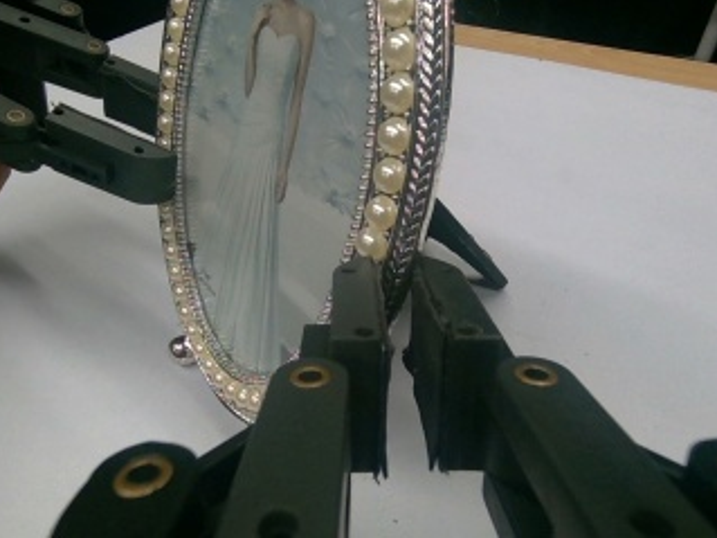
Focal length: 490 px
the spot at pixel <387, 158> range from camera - 0.098 m
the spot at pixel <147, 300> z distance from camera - 0.228 m
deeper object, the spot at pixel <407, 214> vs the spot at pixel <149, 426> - The spot at pixel <149, 426>
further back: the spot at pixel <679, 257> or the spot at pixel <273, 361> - The spot at pixel <679, 257>
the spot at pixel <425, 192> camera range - 0.098 m
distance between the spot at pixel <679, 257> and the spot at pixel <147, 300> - 0.246 m
